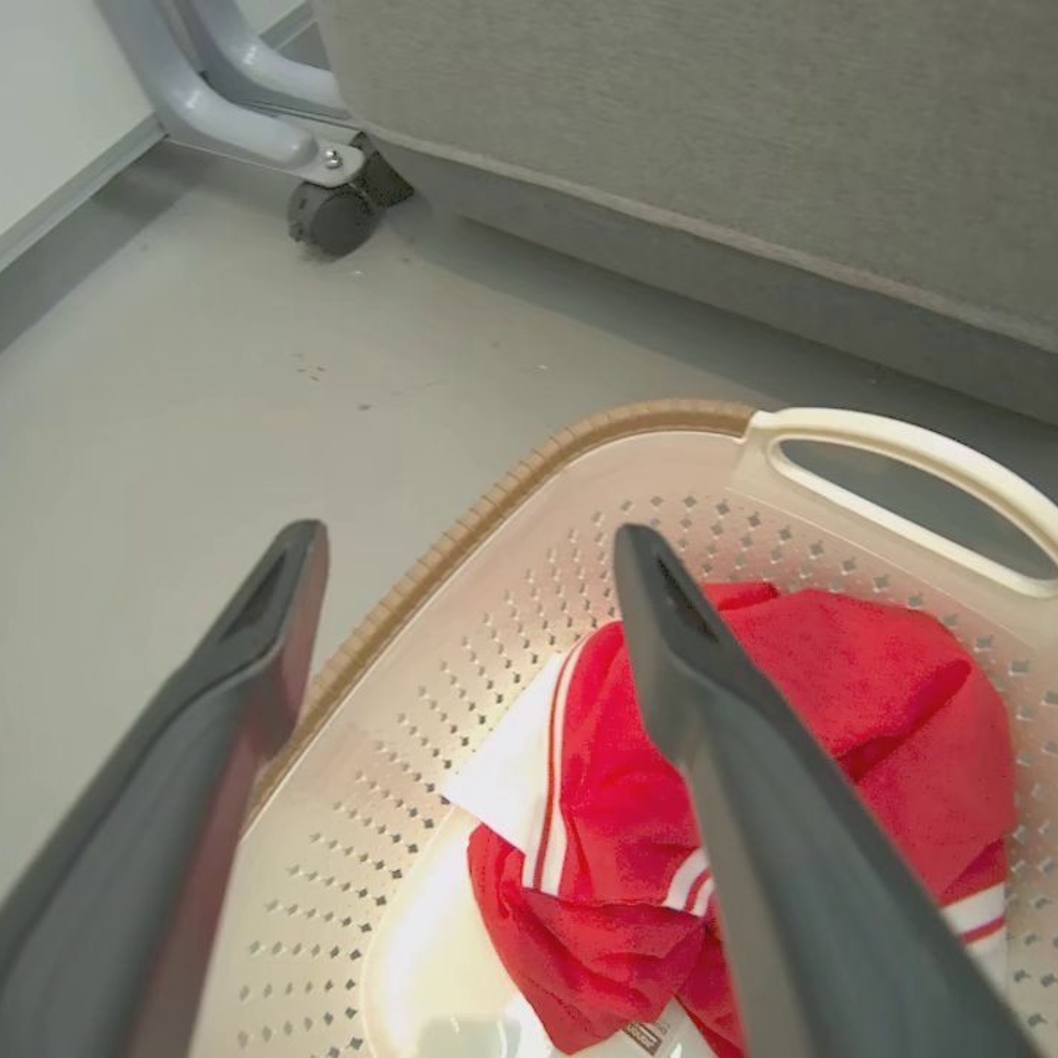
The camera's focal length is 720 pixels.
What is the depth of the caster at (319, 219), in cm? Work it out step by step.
Real span ≈ 7.0 cm
Endpoints: (288, 219), (376, 219)
Apparent span = 376 − 288 = 88 px
Depth = focal length × real span ÷ apparent span = 720 × 7.0 ÷ 88 = 57.3 cm
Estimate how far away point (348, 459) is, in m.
0.495
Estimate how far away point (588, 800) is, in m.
0.285
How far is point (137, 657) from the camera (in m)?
0.439
